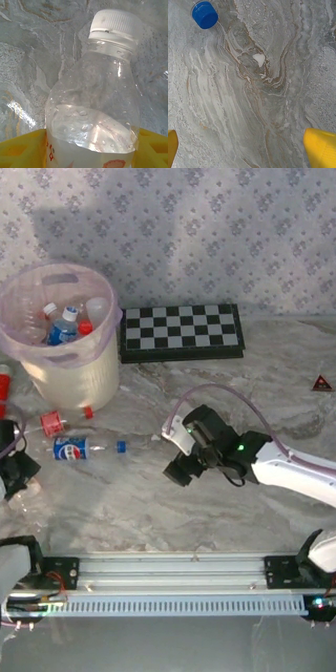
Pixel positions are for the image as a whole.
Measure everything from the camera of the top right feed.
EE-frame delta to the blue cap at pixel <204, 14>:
Left: 44 mm, up: 78 mm, forward: 121 mm
